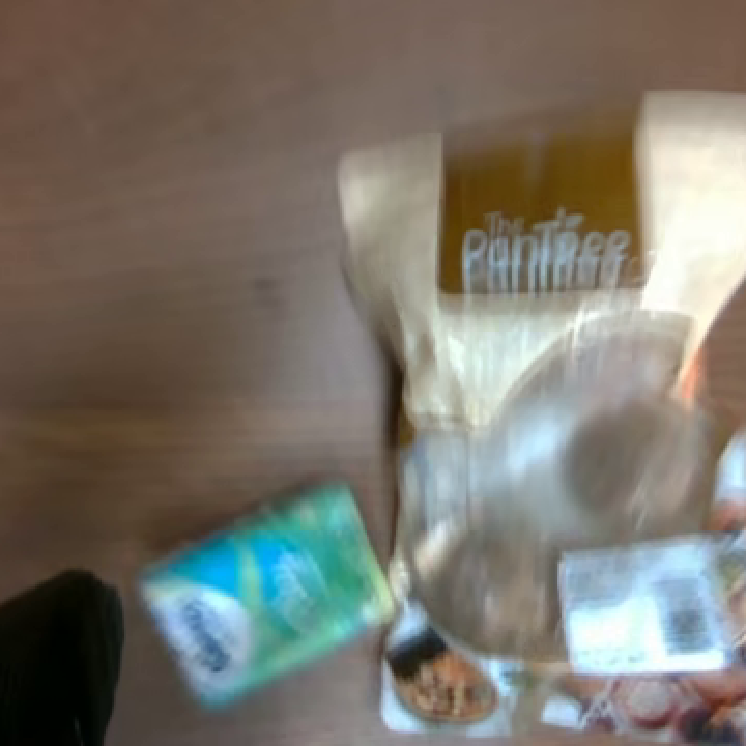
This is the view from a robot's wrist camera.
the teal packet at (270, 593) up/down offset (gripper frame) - 3.6 in down.
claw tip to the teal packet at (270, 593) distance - 5.8 in.
